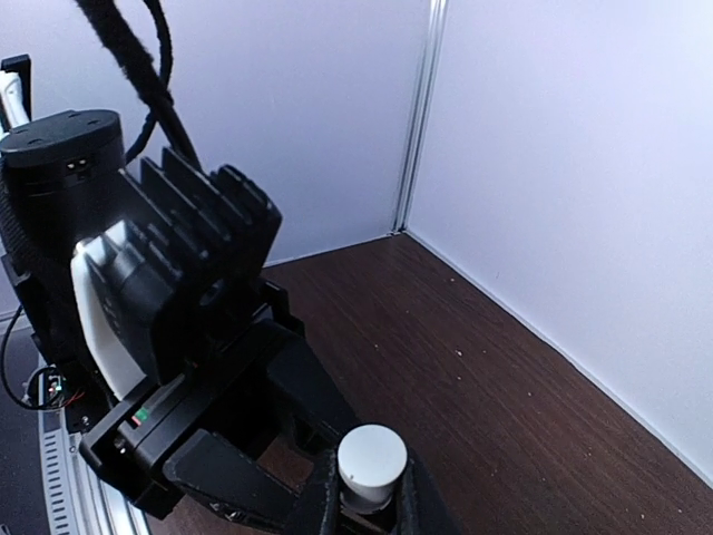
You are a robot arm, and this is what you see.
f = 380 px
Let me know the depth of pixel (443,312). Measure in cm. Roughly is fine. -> About 69 cm from the camera.
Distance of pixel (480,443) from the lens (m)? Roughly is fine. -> Somewhere near 0.47 m.
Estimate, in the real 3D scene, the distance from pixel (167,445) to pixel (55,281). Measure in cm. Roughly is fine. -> 10 cm
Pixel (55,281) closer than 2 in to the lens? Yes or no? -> No.
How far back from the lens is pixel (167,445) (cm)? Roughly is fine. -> I'd estimate 9 cm.
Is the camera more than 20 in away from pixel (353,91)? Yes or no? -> Yes.
